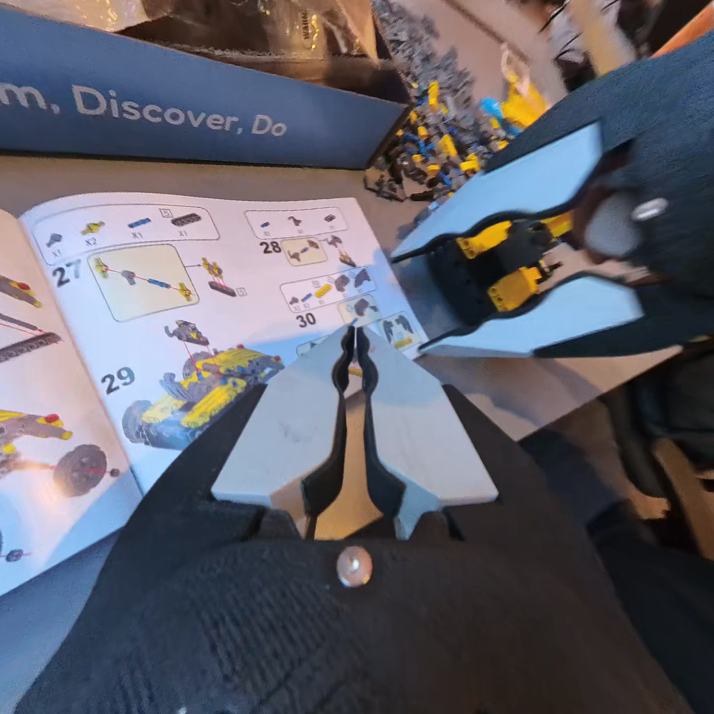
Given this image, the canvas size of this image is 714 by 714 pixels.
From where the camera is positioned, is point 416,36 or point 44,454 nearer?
point 44,454

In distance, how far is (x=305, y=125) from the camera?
0.172 meters

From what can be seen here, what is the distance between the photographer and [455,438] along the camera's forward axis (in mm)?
77

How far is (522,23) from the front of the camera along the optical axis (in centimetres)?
60.9

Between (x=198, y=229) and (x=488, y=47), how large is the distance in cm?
59.0

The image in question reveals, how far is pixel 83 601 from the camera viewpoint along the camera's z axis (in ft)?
0.331

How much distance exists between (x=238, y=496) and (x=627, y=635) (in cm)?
7.0

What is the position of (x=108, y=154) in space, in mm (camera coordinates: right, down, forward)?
(-117, -95, 140)

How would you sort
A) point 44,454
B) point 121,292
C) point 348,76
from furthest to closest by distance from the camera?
1. point 348,76
2. point 121,292
3. point 44,454

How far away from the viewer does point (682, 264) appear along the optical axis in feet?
0.337

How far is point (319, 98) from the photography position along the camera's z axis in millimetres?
159

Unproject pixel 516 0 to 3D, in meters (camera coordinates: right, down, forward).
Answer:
(1.481, -3.309, 2.783)

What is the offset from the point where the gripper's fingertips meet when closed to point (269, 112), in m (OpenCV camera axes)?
(-0.045, -0.111, 0.002)

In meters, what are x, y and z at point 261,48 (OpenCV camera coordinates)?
(-0.043, -0.138, 0.134)

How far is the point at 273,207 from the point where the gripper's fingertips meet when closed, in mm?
98

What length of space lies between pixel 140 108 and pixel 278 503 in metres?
0.169

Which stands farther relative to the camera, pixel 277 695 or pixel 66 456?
pixel 66 456

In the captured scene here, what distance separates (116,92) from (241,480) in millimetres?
158

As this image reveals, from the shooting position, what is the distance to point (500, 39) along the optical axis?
50.7cm

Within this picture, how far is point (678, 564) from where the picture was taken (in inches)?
11.54

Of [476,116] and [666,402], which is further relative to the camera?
[666,402]

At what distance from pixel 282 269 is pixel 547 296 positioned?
13.7cm

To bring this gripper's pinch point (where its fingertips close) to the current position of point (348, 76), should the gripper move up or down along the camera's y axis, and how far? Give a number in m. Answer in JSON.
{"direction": "up", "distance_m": 0.137}

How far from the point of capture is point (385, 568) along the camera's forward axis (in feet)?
0.163

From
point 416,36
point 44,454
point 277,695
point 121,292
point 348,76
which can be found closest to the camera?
point 277,695

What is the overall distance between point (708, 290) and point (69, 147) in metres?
0.255

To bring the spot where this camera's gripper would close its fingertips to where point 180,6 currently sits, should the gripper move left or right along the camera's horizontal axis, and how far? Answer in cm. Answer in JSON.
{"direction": "left", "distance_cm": 7.0}
